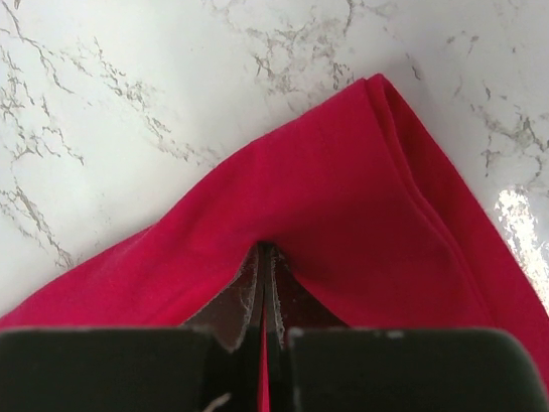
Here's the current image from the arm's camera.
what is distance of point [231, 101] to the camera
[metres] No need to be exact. 0.15 metres
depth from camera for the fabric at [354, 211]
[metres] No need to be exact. 0.13 metres
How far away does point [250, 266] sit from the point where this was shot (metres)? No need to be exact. 0.12 metres
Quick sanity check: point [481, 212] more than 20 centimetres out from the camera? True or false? false
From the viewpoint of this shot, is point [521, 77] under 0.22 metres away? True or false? true
